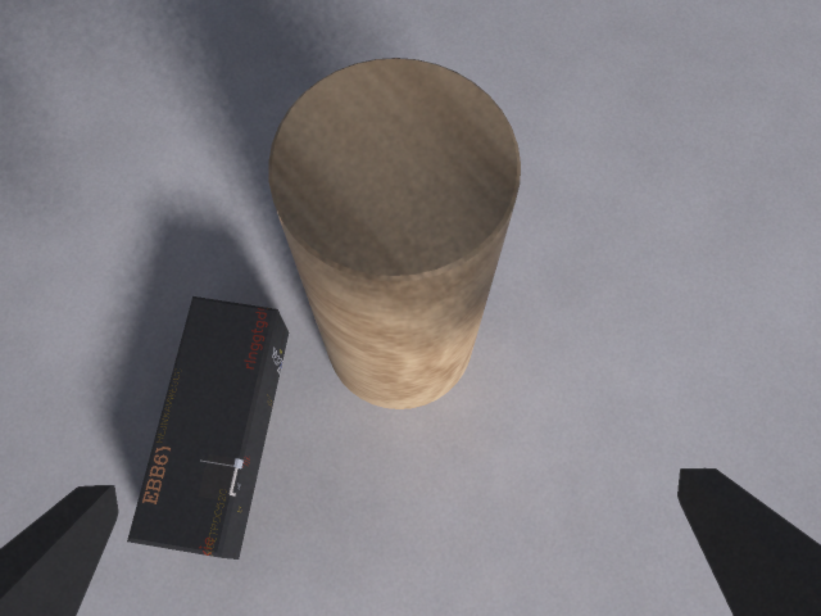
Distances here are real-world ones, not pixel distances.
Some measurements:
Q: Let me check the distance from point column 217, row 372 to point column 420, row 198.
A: roughly 7.5 cm
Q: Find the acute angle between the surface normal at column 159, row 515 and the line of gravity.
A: roughly 0 deg
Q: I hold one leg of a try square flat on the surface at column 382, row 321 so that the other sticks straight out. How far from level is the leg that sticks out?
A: roughly 0 deg
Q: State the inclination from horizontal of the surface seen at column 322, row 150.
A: roughly 0 deg
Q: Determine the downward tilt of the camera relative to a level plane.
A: roughly 71 deg
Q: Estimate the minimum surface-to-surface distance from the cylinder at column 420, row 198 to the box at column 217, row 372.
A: roughly 0.9 cm
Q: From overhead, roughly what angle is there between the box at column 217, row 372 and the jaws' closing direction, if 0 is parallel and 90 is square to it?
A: roughly 79 deg
